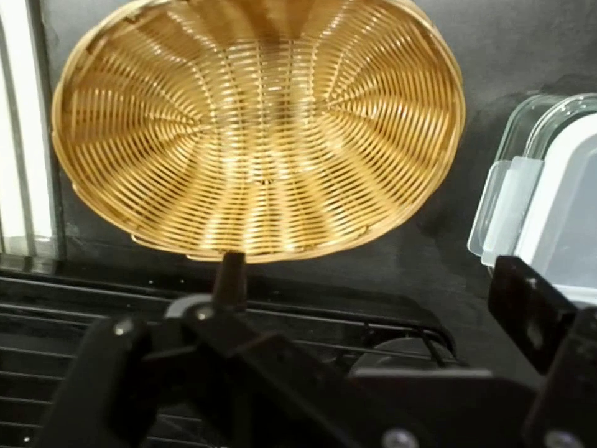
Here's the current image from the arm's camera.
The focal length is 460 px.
the spot at pixel (180, 177) distance to camera (centimeters) = 31.2
camera-to-spot at pixel (68, 219) distance (centimeters) = 33.5
the spot at pixel (7, 341) range from camera (centimeters) = 30.8
the spot at pixel (316, 429) depth estimate (centimeters) = 7.6
the spot at pixel (484, 289) depth (centimeters) = 37.4
line length the spot at pixel (7, 341) to the spot at pixel (484, 289) (centimeters) = 35.7
the spot at pixel (40, 37) depth (centimeters) = 28.1
range to the spot at pixel (296, 37) (centimeters) = 28.1
